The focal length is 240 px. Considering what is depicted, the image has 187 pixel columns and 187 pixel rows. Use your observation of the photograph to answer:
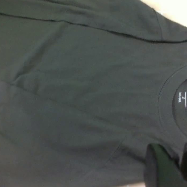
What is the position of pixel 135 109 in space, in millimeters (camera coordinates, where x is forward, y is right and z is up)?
(373, 64, -25)

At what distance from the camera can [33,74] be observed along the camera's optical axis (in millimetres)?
416

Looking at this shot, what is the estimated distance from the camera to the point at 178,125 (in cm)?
35.7

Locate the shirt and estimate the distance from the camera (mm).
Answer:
(54, 91), 403 mm

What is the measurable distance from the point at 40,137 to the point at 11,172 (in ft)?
0.218

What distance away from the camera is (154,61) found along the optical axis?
1.347 ft

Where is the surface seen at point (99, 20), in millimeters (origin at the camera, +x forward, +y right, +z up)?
(460, 10, 138)

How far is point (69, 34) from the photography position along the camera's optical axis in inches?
18.01

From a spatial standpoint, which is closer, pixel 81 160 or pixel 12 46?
pixel 81 160

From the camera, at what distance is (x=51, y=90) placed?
0.404m

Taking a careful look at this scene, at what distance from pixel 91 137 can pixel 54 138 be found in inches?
2.26

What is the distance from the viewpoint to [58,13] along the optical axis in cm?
47.7

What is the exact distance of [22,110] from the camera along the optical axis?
39.1cm

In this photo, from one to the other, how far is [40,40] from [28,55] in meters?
0.037

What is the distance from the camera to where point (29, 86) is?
0.407 meters

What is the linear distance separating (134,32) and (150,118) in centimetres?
16.5
